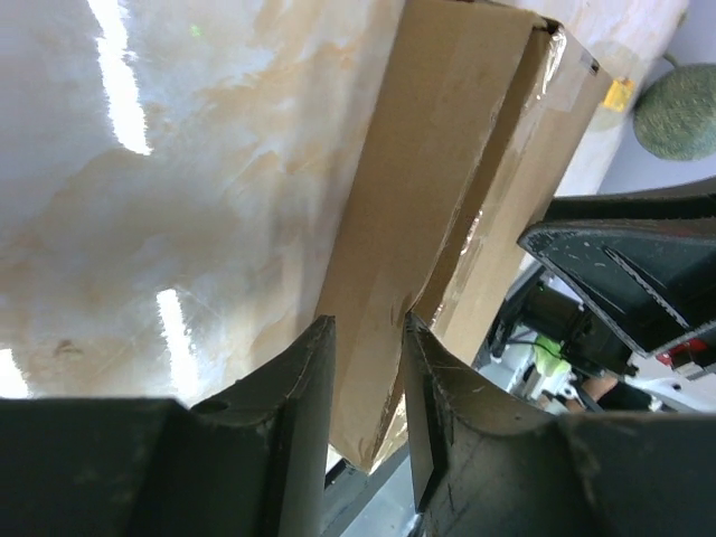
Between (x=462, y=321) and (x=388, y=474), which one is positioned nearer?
(x=462, y=321)

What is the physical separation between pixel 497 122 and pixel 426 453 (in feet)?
0.309

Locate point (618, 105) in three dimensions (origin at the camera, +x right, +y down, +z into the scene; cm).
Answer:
(26.0, -16.7, 44.2)

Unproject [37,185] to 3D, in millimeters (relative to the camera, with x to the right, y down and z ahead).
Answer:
(-64, -16, 84)

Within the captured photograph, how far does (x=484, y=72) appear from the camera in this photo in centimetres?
12.6

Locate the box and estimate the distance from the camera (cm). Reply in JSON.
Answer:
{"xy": [448, 134], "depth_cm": 13.6}

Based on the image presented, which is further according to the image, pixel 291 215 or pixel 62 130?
pixel 291 215

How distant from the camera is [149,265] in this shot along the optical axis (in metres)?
0.113

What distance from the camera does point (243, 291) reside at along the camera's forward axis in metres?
0.147

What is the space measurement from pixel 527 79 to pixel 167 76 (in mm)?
93

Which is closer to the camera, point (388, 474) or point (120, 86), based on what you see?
point (120, 86)

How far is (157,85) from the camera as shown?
0.093m

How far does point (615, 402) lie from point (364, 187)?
4.176 ft

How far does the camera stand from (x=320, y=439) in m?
0.102

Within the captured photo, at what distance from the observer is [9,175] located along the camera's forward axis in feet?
0.263

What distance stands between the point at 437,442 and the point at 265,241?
9.6cm

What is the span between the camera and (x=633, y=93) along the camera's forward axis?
1.778 ft

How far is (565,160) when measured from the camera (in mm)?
189
